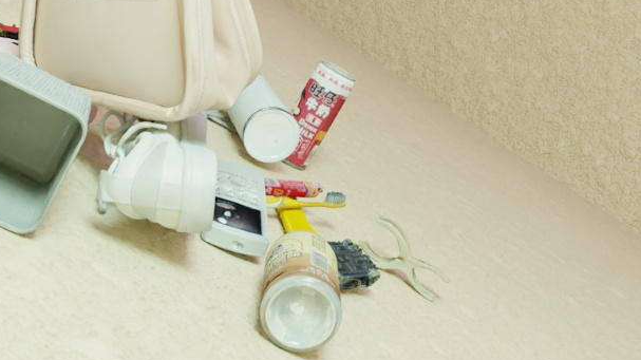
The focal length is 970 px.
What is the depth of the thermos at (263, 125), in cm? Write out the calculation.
Opposite edges: (239, 95), (288, 157)
Actual size parallel to the image plane ≈ 9.8 cm
Size in pixels = √((288 - 239)² + (157 - 95)²) = 79 px
Distance from the camera = focal length · actual size / size in pixels = 970 · 9.8 / 79 = 120.3 cm
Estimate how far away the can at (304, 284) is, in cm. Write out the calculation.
Opposite edges: (299, 230), (299, 352)
Actual size parallel to the image plane ≈ 9.2 cm
Size in pixels = 352 - 230 = 122 px
Distance from the camera = focal length · actual size / size in pixels = 970 · 9.2 / 122 = 73.1 cm
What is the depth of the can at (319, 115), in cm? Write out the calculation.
Opposite edges: (341, 67), (287, 163)
Actual size parallel to the image plane ≈ 13.8 cm
Size in pixels = √((341 - 287)² + (163 - 67)²) = 110 px
Distance from the camera = focal length · actual size / size in pixels = 970 · 13.8 / 110 = 121.7 cm
